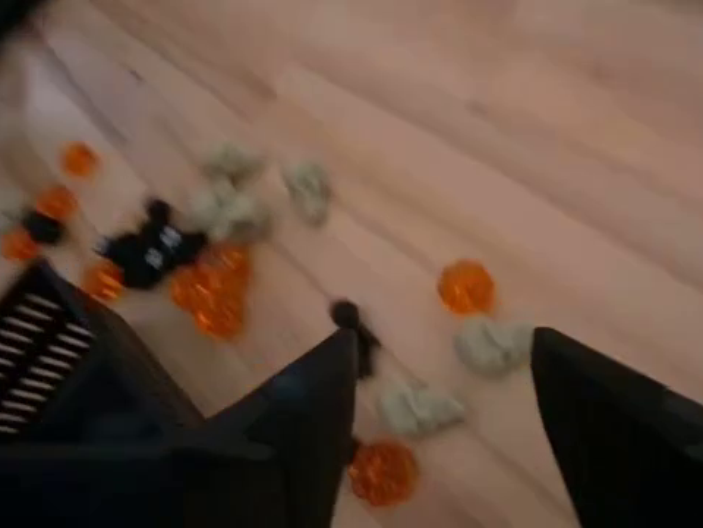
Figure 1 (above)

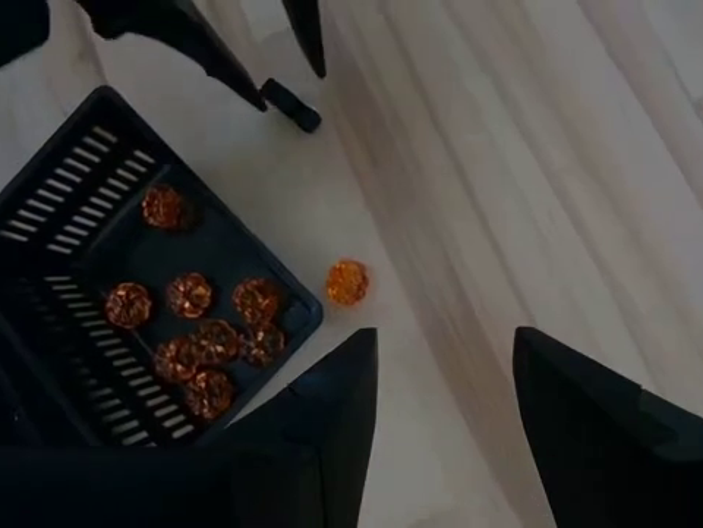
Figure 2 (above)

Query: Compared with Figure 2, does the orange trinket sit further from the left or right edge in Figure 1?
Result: Left
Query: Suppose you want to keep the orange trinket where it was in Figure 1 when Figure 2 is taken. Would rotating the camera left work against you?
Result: No
